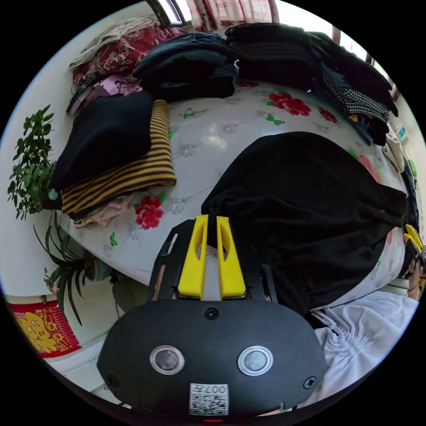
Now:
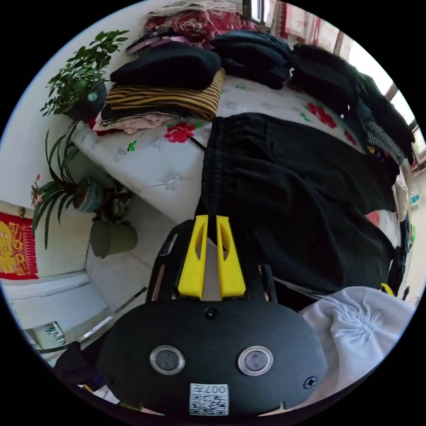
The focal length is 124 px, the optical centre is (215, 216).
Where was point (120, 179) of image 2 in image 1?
[120, 271]
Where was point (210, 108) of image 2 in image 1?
[165, 176]
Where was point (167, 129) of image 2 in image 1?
[136, 211]
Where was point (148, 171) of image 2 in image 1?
[140, 266]
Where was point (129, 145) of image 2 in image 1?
[111, 239]
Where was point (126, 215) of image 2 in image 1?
hidden
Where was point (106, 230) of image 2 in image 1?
[127, 288]
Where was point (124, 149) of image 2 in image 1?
[108, 244]
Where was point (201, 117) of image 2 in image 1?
[161, 186]
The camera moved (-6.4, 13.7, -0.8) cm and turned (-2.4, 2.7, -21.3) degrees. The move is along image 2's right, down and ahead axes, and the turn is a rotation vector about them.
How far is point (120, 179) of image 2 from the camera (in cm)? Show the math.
Match in image 1: (120, 271)
Lens distortion: too large to triangulate
Depth ~ 27.9 cm
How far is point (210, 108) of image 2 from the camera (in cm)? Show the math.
Match in image 1: (165, 176)
Lens distortion: too large to triangulate
Depth ~ 23.9 cm
